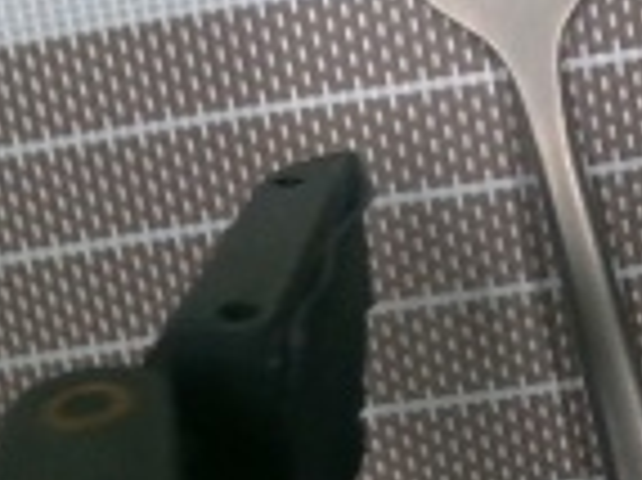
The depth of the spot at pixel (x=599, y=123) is 4 in.
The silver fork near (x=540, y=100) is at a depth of 4 in.
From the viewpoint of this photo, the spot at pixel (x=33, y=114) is 5 in away.
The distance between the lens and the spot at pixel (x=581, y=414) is 5 in.
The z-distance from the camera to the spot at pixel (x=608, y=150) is 4 in.
